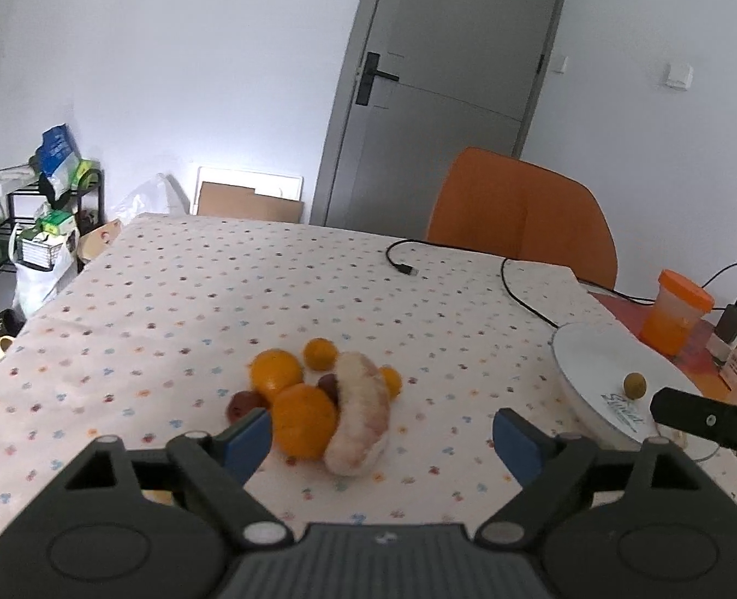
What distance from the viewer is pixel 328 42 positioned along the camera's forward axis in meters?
1.42

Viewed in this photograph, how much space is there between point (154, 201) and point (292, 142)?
2.033ft

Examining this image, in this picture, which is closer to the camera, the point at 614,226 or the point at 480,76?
the point at 614,226

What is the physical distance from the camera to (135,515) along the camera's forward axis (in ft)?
0.18

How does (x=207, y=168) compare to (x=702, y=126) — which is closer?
(x=702, y=126)

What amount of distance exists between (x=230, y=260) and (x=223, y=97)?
1383 millimetres

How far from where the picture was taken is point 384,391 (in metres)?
0.26

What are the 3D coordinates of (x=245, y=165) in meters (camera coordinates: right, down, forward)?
(-0.526, -0.576, 1.624)

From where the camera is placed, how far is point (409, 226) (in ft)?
6.04

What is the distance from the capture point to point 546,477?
7.3cm

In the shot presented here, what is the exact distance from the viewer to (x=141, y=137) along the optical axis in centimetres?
147.2

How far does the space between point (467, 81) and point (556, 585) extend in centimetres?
185.1

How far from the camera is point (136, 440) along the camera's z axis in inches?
8.06

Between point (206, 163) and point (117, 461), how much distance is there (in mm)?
1758

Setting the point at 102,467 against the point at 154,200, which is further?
the point at 154,200

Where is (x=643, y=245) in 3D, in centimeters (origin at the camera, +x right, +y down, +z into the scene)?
(82.6, -17.2, 101.7)

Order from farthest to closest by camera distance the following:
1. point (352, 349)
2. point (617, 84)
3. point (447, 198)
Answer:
point (617, 84)
point (447, 198)
point (352, 349)

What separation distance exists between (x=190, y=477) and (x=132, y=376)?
218 millimetres

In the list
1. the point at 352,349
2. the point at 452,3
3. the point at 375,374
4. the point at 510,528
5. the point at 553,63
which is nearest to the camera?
the point at 510,528

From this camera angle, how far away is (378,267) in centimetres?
49.6

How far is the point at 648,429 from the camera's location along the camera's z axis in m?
0.31

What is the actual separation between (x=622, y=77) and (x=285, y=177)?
1.40 m

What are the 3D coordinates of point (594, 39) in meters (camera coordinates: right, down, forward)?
(0.887, -1.066, 1.198)
